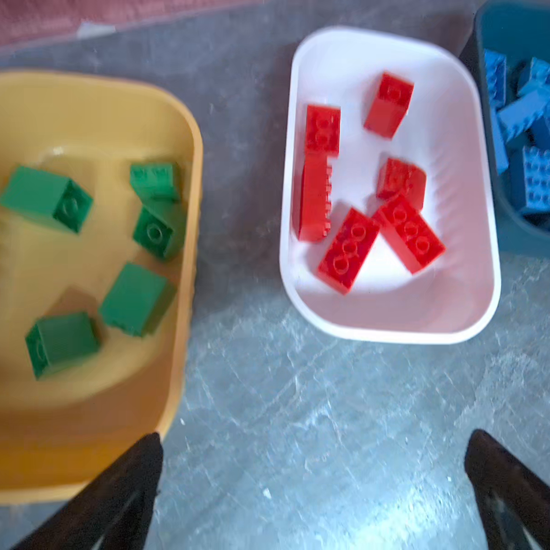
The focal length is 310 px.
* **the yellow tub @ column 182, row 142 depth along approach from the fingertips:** 205 millimeters
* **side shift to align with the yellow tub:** left by 102 millimeters
